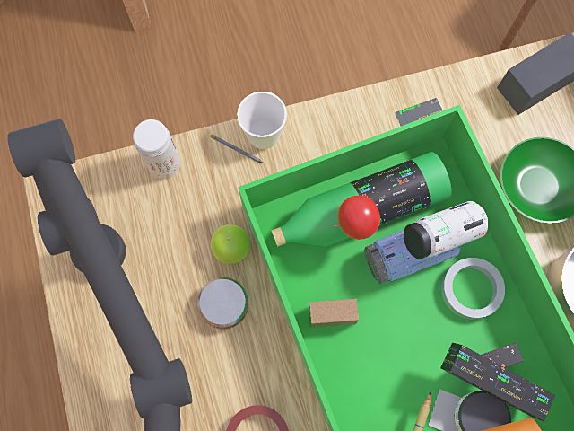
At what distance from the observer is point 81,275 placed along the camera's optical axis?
1241 millimetres

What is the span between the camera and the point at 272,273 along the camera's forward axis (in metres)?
1.12

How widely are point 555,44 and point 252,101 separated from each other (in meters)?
0.56

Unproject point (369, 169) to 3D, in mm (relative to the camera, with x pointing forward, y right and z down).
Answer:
(1290, 150, -84)

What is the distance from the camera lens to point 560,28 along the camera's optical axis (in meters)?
2.35

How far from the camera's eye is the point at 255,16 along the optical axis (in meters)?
2.37

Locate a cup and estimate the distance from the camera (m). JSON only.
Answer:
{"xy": [262, 118], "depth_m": 1.313}

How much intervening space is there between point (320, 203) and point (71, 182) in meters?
0.40

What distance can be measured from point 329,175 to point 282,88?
1.09m

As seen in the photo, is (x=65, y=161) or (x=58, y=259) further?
(x=58, y=259)

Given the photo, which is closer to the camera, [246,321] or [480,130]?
[246,321]

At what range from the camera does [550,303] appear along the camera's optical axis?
1.12 metres

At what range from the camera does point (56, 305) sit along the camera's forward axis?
4.025 feet

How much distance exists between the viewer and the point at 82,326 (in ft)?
3.99

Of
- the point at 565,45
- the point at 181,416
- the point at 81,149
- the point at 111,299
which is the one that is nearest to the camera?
the point at 111,299

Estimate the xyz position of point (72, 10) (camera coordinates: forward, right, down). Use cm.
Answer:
(237.6, -72.1, -68.8)

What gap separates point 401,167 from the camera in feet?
3.97

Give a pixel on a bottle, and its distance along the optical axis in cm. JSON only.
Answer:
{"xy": [381, 188], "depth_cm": 118.8}

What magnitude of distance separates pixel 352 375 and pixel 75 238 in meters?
0.51
